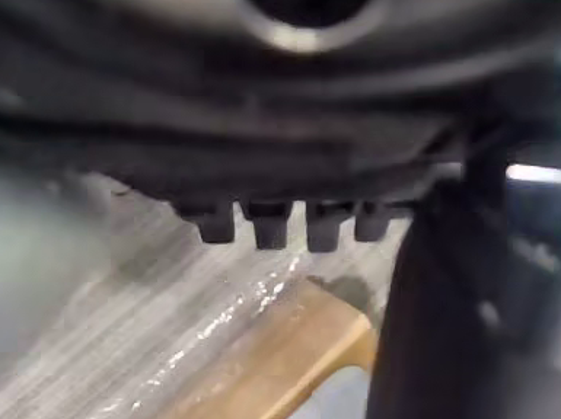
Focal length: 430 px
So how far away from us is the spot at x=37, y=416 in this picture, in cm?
62.2

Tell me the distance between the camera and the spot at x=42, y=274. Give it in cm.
8.9

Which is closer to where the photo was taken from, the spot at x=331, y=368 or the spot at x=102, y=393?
spot at x=331, y=368

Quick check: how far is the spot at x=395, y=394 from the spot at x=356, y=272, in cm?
79.5

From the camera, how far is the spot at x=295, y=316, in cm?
64.9

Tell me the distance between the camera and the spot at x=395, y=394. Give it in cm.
5.7

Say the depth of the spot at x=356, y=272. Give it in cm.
83.5

